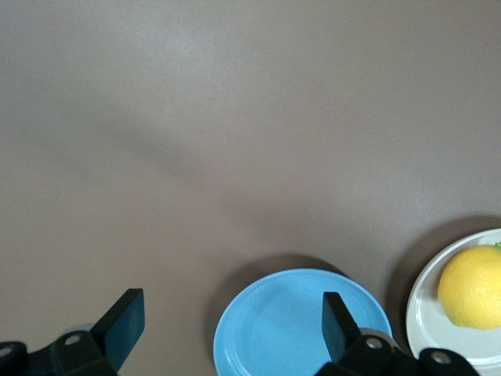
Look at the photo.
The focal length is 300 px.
Input: The lemon near (473, 286) — how far ahead of the fingertips along the approach axis? Use a full sentence.
Output: The axial distance from the jaws to the lemon near (473, 286) is 4.5 inches.
Input: Is the gripper to the left of the lemon near (473, 286) in the image? Answer yes or no.
Output: Yes
